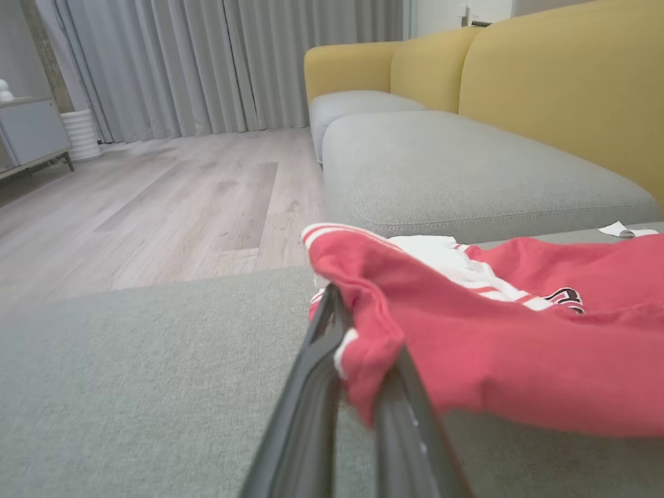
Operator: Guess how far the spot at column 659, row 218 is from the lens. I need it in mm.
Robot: 533 mm.
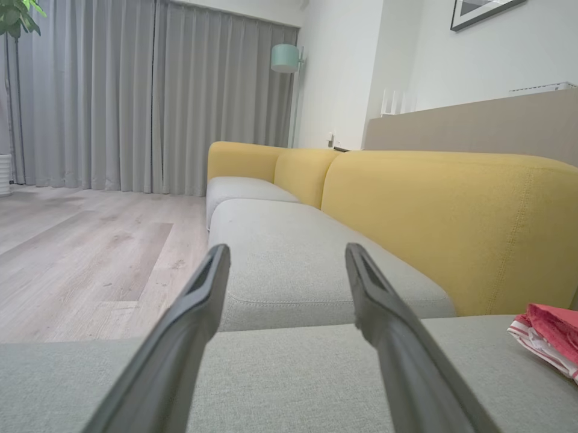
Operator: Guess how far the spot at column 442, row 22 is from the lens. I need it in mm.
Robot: 1659 mm.
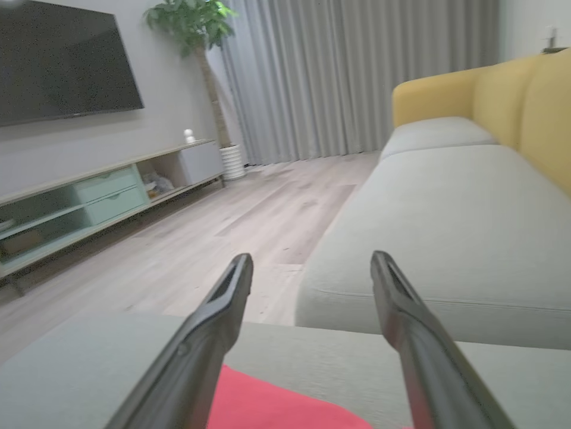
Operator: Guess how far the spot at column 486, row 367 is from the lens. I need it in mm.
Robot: 261 mm.
